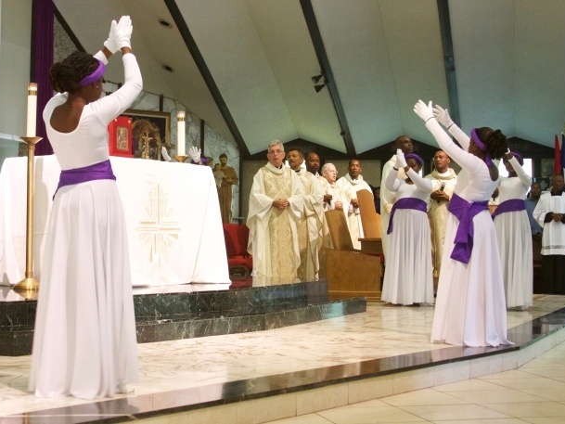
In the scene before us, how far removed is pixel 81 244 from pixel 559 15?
43.5ft

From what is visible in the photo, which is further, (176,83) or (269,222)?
(176,83)

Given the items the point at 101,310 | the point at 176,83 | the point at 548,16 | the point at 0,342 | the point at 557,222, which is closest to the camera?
the point at 101,310

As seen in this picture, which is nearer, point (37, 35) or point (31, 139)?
point (31, 139)

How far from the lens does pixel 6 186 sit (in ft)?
23.0

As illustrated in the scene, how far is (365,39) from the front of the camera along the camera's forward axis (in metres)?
16.9

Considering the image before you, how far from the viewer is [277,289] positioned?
24.9 feet

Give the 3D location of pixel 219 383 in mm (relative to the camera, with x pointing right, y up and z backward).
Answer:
(-336, -913, -4443)

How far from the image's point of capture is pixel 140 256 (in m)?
7.08

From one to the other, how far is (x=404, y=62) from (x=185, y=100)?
214 inches

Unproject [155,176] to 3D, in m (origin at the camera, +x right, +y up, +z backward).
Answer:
(-1.10, 0.31, -7.25)

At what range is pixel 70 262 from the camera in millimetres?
4160

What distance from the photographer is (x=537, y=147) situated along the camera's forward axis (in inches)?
814

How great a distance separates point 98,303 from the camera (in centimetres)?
414

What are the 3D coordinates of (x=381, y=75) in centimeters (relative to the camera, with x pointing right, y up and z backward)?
(217, 298, -1823)

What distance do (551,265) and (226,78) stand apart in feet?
27.2

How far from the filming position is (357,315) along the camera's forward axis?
853 centimetres

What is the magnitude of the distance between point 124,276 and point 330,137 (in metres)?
17.1

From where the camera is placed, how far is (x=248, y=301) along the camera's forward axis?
7208 millimetres

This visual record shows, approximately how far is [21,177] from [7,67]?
7.79 m

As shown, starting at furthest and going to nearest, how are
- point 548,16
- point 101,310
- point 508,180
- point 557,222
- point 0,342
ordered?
1. point 548,16
2. point 557,222
3. point 508,180
4. point 0,342
5. point 101,310

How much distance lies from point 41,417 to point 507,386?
311 centimetres

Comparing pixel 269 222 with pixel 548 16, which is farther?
pixel 548 16
